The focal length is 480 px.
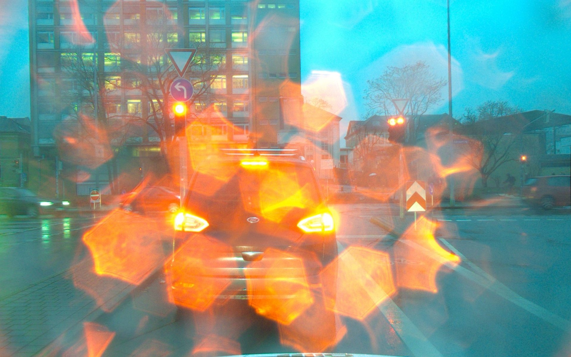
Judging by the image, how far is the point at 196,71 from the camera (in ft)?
41.1

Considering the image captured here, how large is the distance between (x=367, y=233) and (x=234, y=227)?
8354 mm

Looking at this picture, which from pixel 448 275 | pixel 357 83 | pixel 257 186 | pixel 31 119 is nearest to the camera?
pixel 257 186

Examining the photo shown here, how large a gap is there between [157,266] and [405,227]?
7.10 m

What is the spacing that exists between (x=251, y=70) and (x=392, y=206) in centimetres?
506

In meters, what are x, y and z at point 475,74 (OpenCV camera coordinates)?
(4.64, -2.40, 11.98)

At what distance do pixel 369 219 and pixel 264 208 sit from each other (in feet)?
27.2

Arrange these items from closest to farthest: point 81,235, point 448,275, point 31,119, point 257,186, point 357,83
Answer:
point 257,186 → point 448,275 → point 357,83 → point 81,235 → point 31,119

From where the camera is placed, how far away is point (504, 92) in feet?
38.7

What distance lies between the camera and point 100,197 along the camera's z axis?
93.2 ft

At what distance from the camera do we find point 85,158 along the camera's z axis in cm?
2969

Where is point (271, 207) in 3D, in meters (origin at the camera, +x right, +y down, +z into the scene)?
(-0.18, 0.30, 4.74)

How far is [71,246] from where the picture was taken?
27622 mm

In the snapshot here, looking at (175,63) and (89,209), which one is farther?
(89,209)

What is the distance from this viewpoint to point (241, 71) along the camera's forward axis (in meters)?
12.8

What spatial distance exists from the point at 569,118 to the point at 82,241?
70.5 meters

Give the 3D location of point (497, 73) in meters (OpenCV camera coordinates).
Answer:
(5.10, -2.39, 11.79)

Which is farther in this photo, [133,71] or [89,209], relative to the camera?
[89,209]

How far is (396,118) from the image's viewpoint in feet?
41.1

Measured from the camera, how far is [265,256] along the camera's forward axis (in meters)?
4.66

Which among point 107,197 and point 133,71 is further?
point 107,197

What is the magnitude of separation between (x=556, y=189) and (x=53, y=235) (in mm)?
26046

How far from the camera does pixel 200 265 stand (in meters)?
4.58
